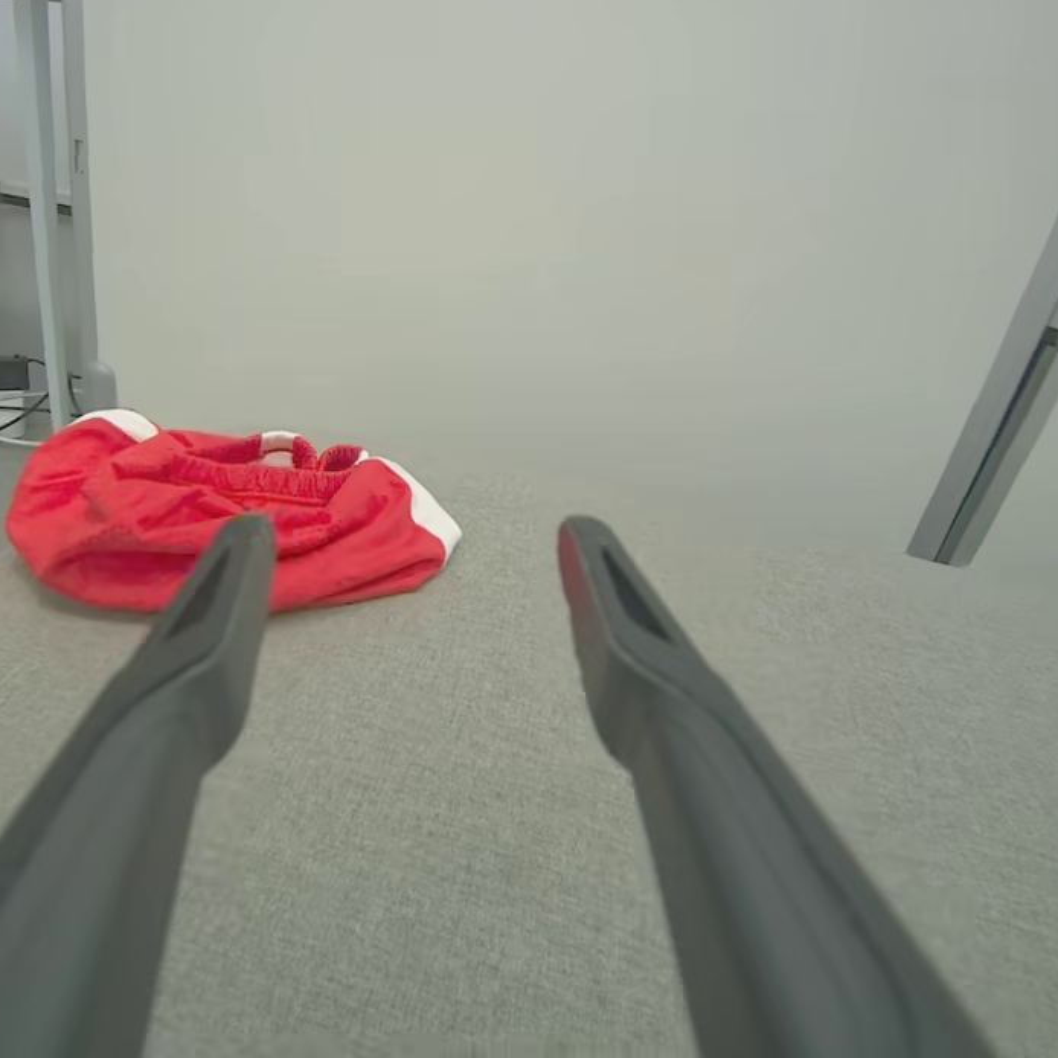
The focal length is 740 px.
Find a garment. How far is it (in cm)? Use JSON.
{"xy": [130, 491], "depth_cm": 32.4}
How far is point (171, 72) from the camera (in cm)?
78.8
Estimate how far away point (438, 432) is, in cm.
86.3
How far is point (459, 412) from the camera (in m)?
0.846
